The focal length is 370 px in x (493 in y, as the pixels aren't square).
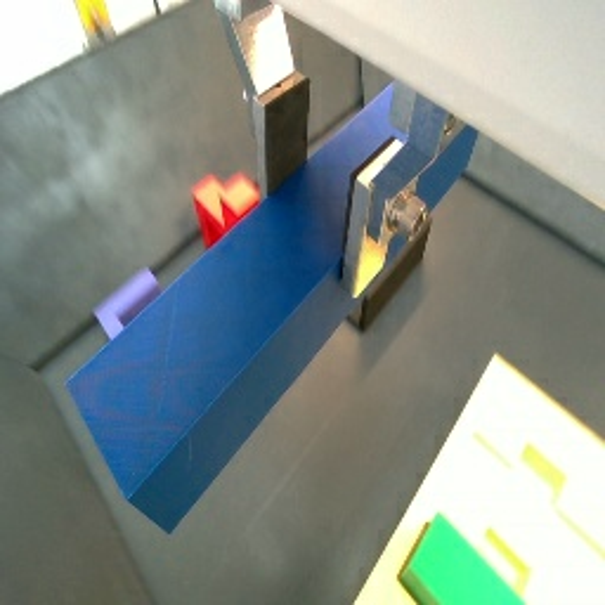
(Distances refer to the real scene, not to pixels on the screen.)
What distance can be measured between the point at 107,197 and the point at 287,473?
1.026ft

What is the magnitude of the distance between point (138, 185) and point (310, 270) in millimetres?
379

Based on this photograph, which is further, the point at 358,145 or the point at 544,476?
the point at 544,476

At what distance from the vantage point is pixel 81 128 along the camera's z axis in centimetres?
40.8

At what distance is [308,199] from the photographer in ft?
0.527

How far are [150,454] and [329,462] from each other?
260 mm

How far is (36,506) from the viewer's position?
29.3cm

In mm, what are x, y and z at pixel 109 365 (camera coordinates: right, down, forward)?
(-63, 15, 125)

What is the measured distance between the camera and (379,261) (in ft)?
0.477

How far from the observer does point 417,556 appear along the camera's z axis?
0.770ft

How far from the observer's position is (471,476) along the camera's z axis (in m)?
0.284

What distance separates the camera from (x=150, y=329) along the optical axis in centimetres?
13.1

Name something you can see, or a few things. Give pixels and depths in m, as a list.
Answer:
- board (532, 462): 0.288 m

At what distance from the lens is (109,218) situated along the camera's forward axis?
43.4 centimetres

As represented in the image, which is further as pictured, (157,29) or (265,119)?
(157,29)

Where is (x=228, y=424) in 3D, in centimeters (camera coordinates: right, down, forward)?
(-2.4, 3.1, 13.0)

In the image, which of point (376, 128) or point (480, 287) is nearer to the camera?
point (376, 128)

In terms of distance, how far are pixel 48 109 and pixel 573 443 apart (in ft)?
1.799
